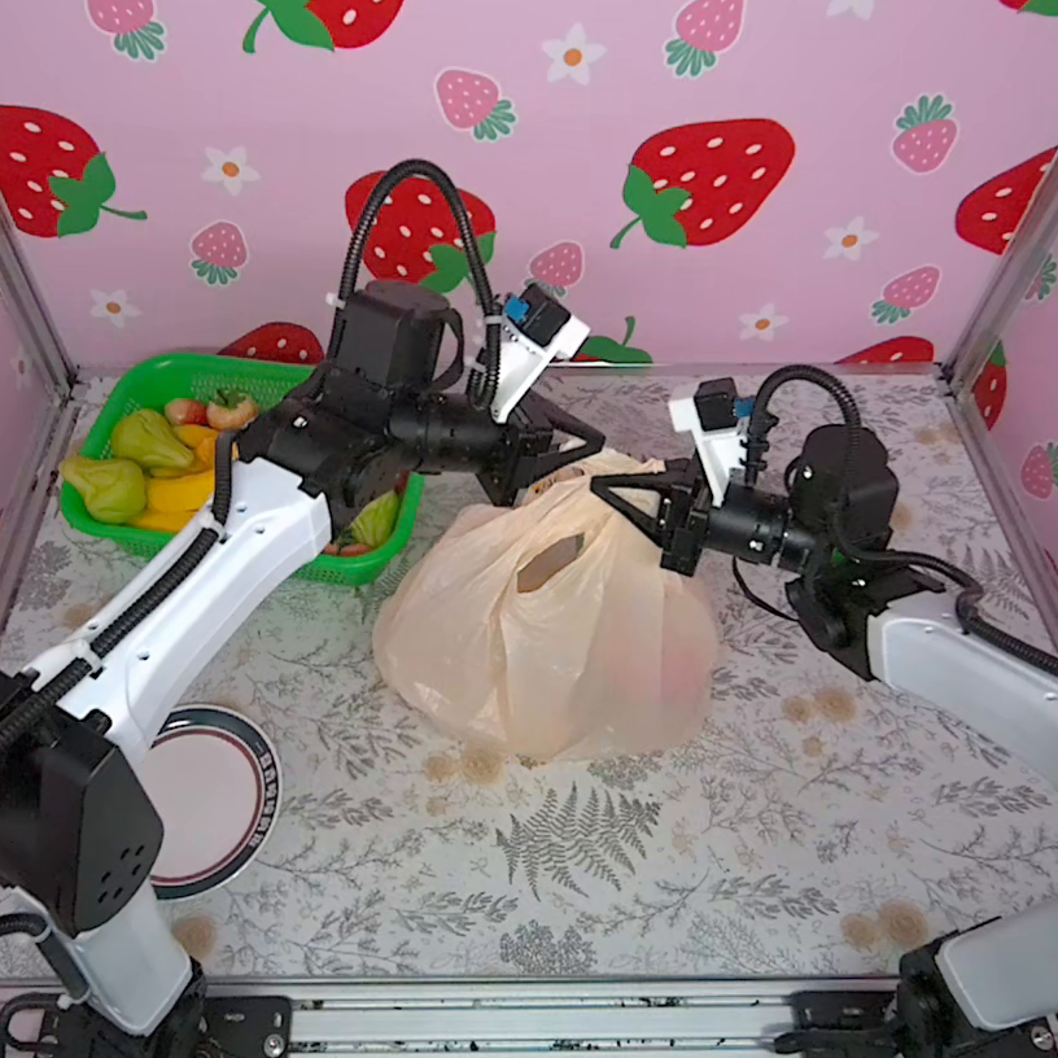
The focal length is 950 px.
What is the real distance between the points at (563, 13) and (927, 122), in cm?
42.0
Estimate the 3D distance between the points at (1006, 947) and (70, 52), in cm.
107.9
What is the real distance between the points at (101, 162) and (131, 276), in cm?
15.2
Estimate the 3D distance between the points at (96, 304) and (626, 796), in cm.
85.6
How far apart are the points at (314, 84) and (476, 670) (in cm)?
61.0
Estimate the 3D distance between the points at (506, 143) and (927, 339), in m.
0.638
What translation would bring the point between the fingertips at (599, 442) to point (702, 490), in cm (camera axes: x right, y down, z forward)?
7.9, 3.7, -0.2
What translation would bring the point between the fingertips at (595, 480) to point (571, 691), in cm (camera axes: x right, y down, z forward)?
-1.8, 18.3, 2.1
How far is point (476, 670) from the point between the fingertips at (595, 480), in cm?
19.5
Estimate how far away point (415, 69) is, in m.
0.971
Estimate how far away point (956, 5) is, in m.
0.923
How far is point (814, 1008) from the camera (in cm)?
77.1
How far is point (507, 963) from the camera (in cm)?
79.6
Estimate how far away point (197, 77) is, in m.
0.980
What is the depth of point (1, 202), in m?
1.069
